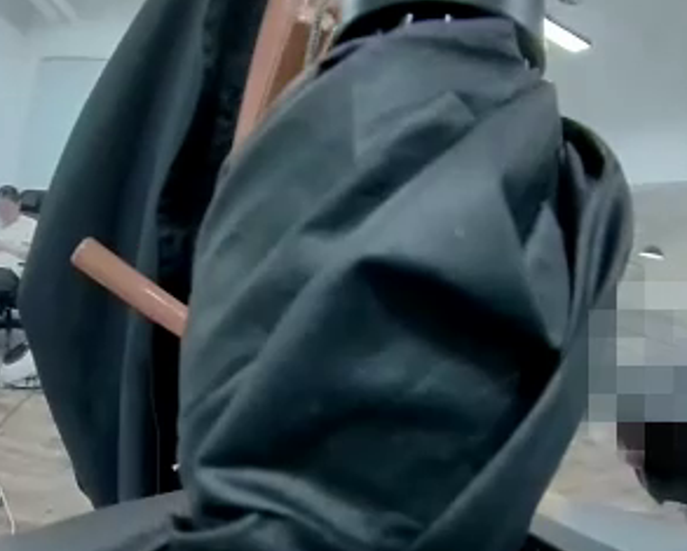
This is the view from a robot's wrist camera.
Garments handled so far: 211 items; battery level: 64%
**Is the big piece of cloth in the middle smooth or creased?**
Creased, with loose folds

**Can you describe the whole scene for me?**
Dark fabric that looks like a garment fills most of the view, with pinkish-brown bars that look like parts of a hanger showing beside it. Behind it is a bright indoor room with pale walls, a ceiling light and a light brown floor. Part of the right side is blurred out with pixelation.

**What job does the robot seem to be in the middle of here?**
Handling clothing with a hanger

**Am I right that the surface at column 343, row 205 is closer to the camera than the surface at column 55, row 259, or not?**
Yes.

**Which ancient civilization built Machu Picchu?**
Machu Picchu was built by the Inca civilization in the 15th century.

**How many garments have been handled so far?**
211 items

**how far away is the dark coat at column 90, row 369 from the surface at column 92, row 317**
49 mm.

